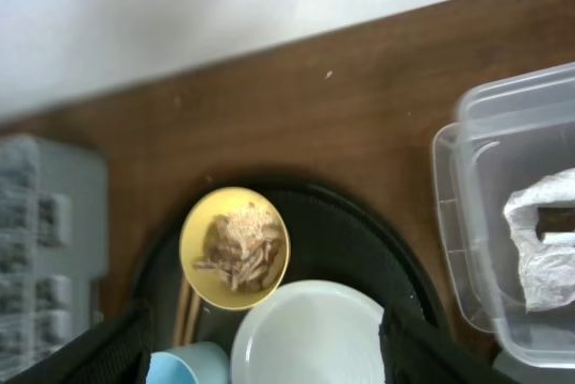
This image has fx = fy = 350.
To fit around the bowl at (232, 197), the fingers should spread 12.2 cm.
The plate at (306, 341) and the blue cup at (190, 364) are 11.8 cm apart.
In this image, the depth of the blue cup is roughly 31.0 cm.
